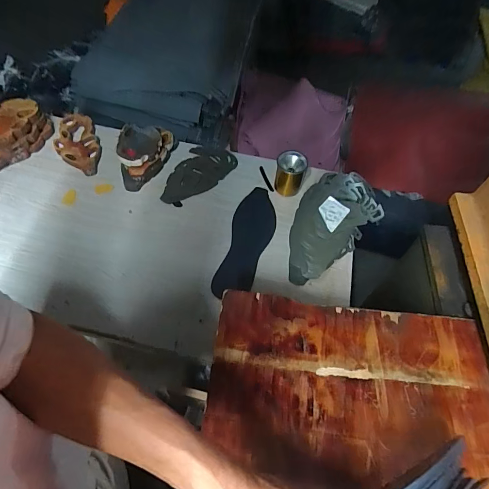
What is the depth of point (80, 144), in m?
0.947
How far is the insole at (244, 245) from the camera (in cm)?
84.8
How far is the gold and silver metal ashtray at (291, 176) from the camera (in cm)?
89.8
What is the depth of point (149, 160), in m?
0.896
